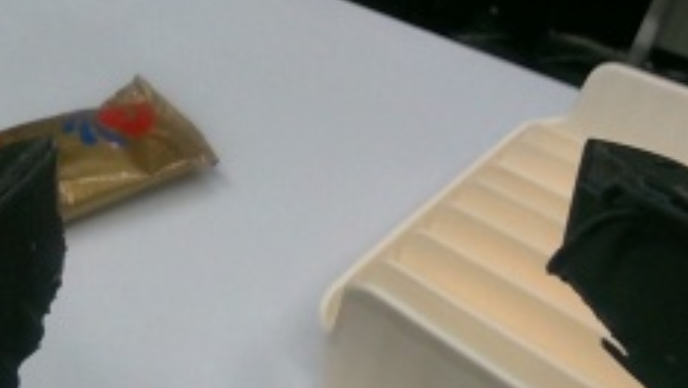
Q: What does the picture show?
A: A gold packet with red and blue markings lies on a white surface near a cream ridged tray, with black gripper fingers at both sides.
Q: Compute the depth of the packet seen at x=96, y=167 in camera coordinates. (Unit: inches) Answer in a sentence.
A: The depth of the packet seen at x=96, y=167 is 12.8 inches.
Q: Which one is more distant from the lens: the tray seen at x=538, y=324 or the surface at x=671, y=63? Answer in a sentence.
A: Measured from the camera, the farther of the tray seen at x=538, y=324 and the surface at x=671, y=63 is the surface at x=671, y=63.
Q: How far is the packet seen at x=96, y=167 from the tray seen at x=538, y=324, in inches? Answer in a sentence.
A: From the packet seen at x=96, y=167 to the tray seen at x=538, y=324 it is 8.7 inches.
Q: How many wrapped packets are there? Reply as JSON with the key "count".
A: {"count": 1}
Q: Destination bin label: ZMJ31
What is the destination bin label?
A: The destination bin label is ZMJ31.
